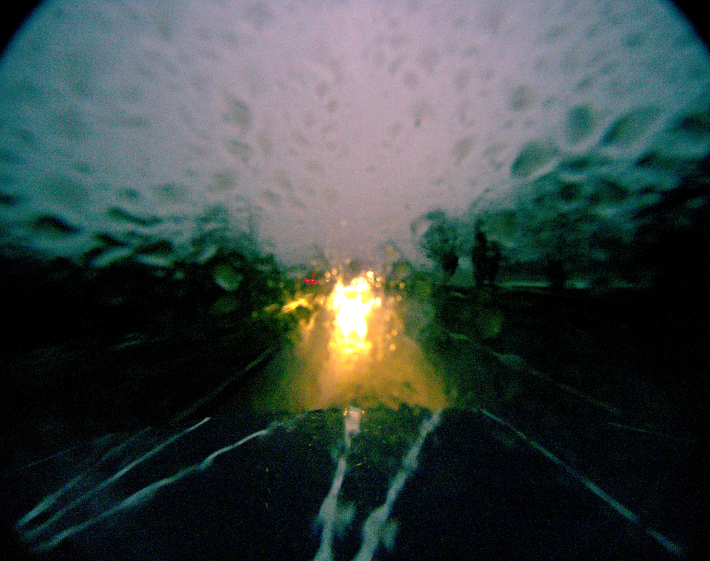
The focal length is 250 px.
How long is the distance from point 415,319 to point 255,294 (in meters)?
18.1

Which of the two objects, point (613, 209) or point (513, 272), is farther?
point (513, 272)

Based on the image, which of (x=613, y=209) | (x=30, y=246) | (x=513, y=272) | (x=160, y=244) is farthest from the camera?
(x=513, y=272)

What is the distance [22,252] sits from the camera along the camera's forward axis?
18778 millimetres

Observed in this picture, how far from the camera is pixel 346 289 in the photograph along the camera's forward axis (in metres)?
21.9

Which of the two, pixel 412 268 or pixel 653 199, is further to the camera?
pixel 412 268

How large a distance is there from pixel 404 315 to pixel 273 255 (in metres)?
41.5

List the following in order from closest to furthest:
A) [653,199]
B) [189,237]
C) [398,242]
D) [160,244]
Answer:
[653,199], [160,244], [189,237], [398,242]

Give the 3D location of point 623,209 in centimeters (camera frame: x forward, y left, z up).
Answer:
(1021, -1092, 301)

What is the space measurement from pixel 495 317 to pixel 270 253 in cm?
4081

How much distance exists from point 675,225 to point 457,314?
57.3ft

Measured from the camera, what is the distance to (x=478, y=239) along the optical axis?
36166mm

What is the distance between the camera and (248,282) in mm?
24959

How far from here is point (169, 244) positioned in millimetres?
24084

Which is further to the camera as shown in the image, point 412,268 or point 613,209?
point 412,268

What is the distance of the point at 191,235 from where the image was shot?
30.4 m

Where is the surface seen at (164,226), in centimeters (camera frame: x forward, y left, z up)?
(2581, 1984, 587)

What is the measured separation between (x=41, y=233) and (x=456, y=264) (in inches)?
1804

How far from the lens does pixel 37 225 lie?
18571 mm

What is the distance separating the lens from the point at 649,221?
1743 cm

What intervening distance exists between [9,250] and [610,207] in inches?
1482

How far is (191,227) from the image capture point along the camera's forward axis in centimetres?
3018

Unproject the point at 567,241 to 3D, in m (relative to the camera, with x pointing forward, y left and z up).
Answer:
(12.36, -10.47, 2.07)
